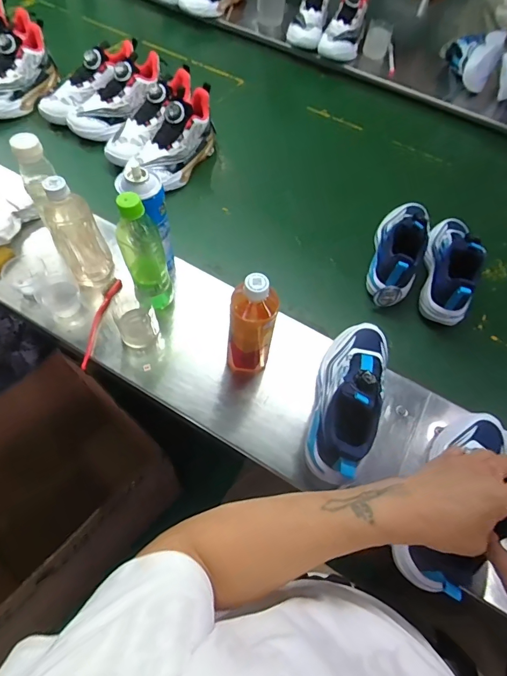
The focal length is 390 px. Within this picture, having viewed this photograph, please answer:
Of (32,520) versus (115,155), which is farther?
(32,520)

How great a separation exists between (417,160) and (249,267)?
0.598 metres

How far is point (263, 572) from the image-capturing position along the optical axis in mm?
358

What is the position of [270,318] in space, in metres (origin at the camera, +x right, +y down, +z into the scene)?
(0.022, -0.025, 0.506)

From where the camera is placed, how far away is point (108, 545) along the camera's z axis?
2.510 ft

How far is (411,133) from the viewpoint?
105.4 centimetres

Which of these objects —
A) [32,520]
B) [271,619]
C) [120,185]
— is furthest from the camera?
[32,520]

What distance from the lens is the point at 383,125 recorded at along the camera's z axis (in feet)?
3.458

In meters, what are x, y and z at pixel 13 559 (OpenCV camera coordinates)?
(-0.693, 0.640, 1.136)

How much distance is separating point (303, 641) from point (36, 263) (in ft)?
2.143

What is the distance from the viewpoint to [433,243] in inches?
29.38

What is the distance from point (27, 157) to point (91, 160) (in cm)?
27.8

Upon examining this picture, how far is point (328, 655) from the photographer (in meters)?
0.274

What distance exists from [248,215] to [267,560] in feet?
2.091

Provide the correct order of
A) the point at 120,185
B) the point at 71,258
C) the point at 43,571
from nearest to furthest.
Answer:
1. the point at 120,185
2. the point at 71,258
3. the point at 43,571

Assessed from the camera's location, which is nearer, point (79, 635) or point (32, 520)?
point (79, 635)

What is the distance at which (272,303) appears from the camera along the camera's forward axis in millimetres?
497

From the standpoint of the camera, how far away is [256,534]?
367 millimetres

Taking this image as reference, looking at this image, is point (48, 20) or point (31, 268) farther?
point (48, 20)

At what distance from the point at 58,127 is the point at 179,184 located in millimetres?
353

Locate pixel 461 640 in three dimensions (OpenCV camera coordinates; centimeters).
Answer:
(28.9, 42.1, 54.6)

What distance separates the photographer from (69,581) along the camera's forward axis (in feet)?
2.382

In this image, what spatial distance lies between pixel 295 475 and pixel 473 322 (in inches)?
16.10
